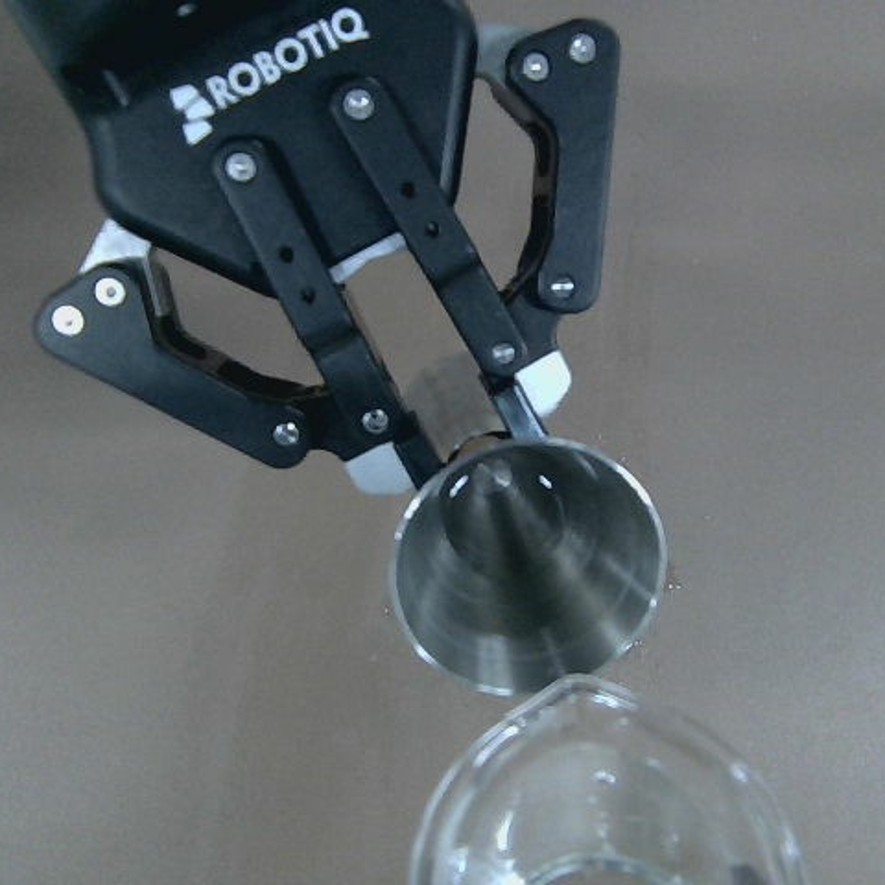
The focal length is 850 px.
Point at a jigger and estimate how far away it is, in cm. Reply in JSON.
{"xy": [531, 554], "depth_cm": 17.6}
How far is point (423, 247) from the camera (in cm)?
17.7
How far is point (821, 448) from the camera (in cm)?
40.5
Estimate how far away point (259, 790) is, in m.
0.36
